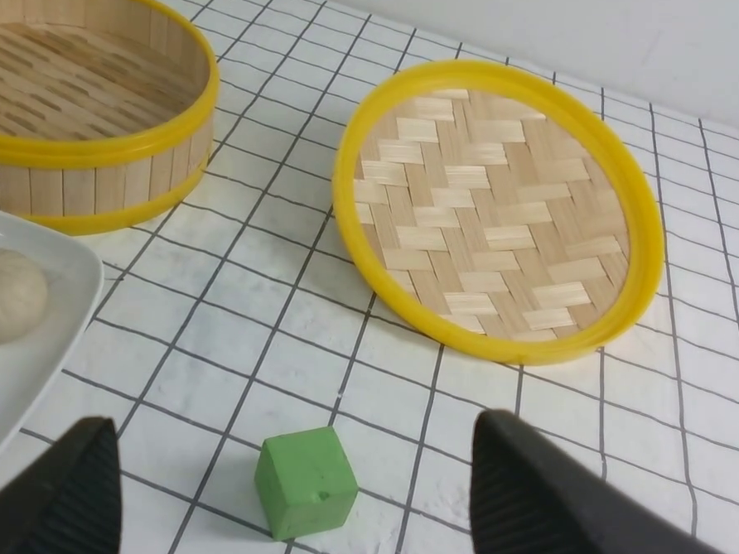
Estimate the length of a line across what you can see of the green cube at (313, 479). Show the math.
True span ≈ 4.6 cm
Edges: (258, 493), (352, 471)
Apparent span = sqrt((352 - 258)^2 + (493 - 471)^2) = 97 px
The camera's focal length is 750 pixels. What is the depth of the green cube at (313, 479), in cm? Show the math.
Distance = focal length * true span / apparent span = 750 * 4.6 / 97 = 35.6 cm
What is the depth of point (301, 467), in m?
0.335
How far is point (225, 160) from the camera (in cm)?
55.6
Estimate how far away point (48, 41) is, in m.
0.579
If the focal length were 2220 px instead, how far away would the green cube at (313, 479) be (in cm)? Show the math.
Distance = focal length * true span / apparent span = 2220 * 4.6 / 97 = 105.3 cm
